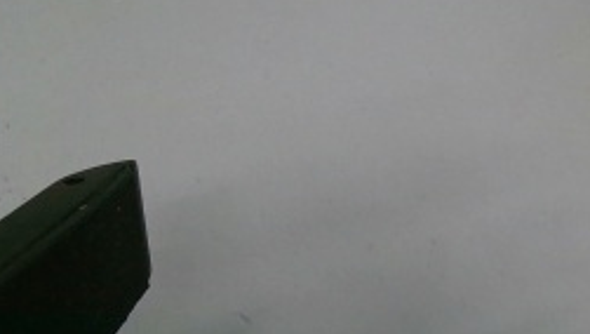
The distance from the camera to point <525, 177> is 156 millimeters.
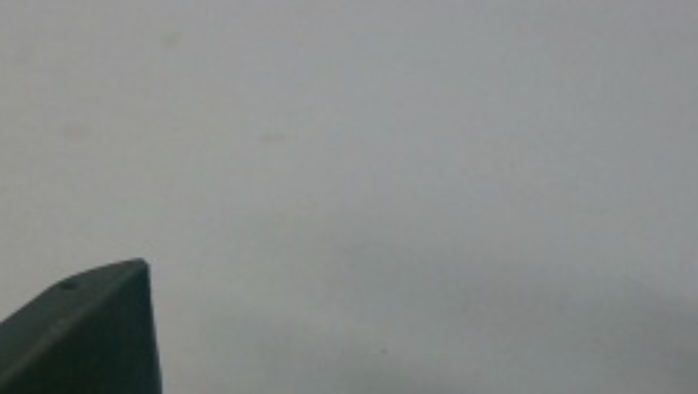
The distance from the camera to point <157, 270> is 161 millimeters.
